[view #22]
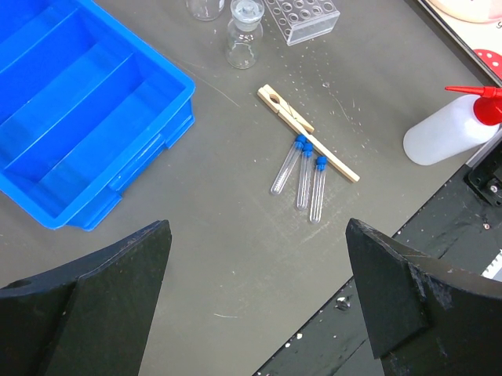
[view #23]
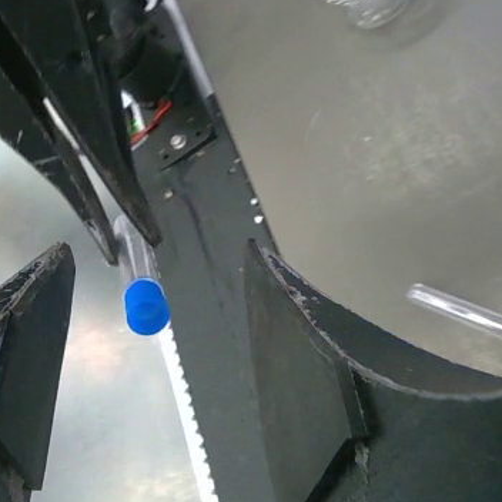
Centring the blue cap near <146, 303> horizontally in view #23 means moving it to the right.
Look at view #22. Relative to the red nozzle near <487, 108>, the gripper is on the left.
